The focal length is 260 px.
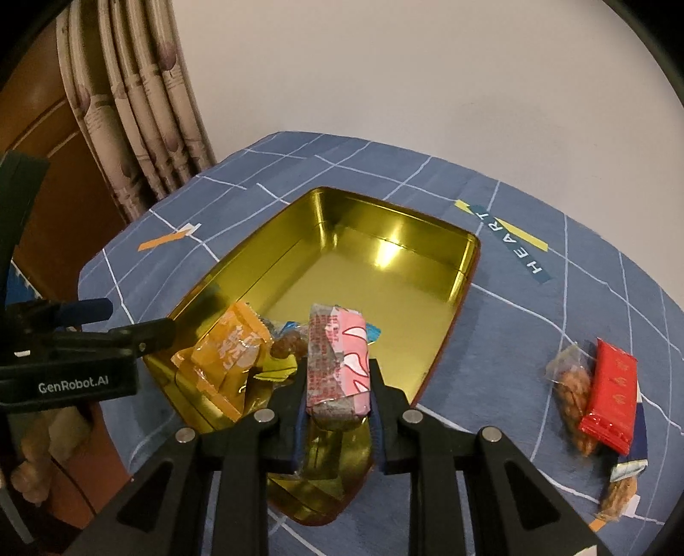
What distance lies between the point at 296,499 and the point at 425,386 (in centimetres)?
11.0

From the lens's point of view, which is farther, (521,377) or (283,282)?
(283,282)

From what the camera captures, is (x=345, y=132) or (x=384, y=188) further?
(x=345, y=132)

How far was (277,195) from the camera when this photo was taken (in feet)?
1.130

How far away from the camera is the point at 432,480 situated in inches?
1.89

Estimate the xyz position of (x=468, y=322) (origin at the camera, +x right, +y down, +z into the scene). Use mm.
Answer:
(110, 23, 202)

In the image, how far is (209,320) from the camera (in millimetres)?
209

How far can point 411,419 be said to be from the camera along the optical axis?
7.2 cm

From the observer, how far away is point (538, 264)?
0.762 feet

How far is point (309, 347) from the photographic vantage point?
10.4cm

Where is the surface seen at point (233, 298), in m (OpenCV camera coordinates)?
(-0.095, 0.003, 0.227)

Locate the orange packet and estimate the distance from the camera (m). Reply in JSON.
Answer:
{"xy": [226, 350], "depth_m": 0.166}

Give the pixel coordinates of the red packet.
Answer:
(609, 397)

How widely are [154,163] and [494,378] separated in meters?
1.109

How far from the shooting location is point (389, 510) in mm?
123

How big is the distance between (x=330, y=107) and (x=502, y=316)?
1.652ft

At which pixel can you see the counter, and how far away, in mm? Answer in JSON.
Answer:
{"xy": [534, 324], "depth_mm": 190}

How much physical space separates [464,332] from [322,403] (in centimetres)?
15.3

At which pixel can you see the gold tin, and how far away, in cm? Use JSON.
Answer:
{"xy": [384, 223], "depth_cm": 24.6}

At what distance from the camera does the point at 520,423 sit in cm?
14.2

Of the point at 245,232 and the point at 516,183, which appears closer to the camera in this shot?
the point at 245,232
